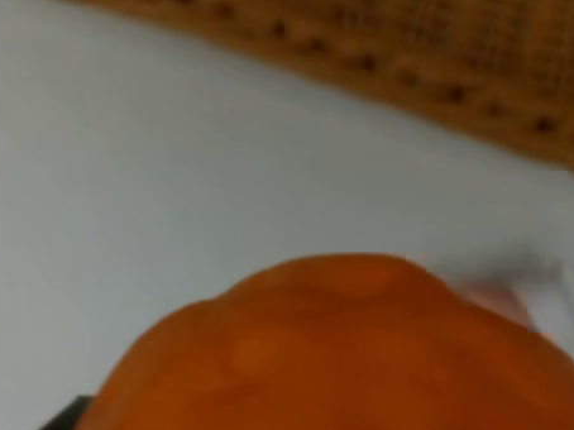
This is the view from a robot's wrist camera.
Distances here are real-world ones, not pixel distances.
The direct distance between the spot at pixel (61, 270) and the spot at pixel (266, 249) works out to 73mm.
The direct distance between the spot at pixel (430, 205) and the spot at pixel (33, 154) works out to 145mm.
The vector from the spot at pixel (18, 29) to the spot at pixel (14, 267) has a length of 84mm.
